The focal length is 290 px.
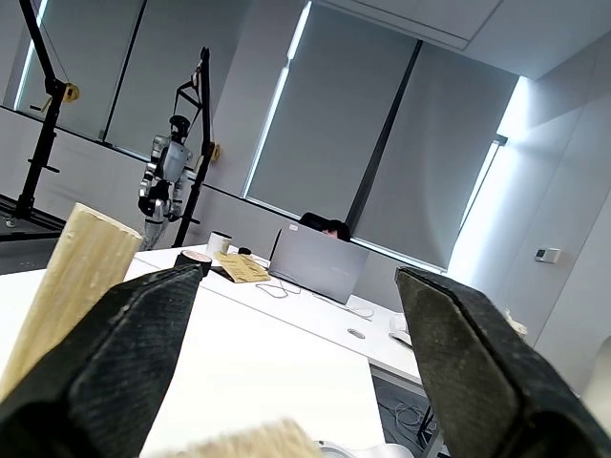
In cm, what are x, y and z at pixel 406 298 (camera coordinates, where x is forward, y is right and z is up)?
(9.1, 3.2, -1.5)

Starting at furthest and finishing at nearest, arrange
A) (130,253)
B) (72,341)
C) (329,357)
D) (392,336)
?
(392,336)
(329,357)
(130,253)
(72,341)

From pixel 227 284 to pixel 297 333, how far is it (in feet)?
0.861

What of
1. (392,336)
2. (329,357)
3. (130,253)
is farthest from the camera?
(392,336)

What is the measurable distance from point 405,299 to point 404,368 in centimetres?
76.8

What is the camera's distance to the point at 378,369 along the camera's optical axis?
739 mm

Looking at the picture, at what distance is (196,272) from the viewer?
0.093 m

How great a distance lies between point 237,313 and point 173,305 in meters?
0.628

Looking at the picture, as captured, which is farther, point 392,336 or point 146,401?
point 392,336

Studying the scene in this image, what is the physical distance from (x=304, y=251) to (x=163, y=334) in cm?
101.8

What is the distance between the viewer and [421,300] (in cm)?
8.1

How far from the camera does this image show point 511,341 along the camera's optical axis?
0.186ft

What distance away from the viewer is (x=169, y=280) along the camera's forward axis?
78 mm

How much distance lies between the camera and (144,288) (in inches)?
2.71

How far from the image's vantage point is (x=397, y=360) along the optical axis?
0.795m

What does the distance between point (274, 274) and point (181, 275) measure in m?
1.037

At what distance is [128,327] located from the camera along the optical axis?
6.0 centimetres

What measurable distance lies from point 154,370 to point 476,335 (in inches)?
2.81

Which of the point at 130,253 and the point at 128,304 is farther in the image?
the point at 130,253

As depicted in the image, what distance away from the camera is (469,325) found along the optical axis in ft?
0.200

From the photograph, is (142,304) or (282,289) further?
(282,289)

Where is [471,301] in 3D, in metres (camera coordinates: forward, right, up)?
(0.067, 0.038, -0.012)

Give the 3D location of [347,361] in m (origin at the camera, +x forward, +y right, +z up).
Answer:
(0.672, 0.098, -0.259)
